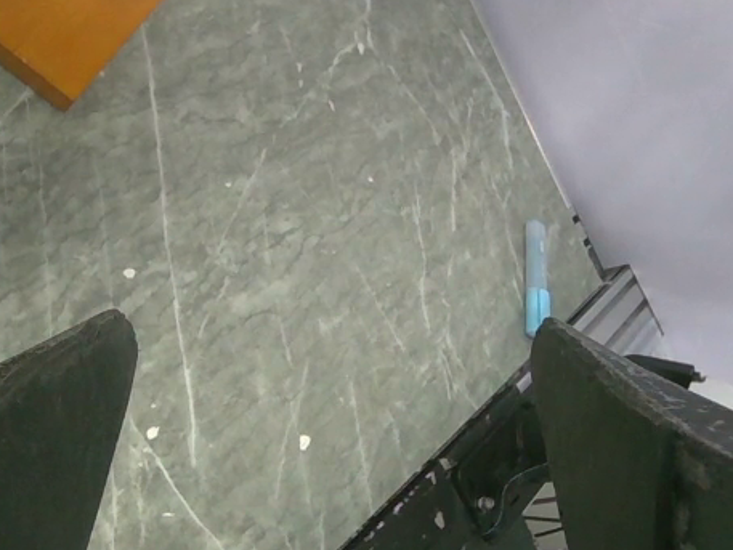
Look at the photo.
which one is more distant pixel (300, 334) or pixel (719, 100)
Pixel (719, 100)
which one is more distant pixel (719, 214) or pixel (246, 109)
Pixel (719, 214)
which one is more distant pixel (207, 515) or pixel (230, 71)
Pixel (230, 71)
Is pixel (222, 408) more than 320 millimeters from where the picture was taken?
Yep
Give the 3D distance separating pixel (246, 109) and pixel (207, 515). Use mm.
274 millimeters
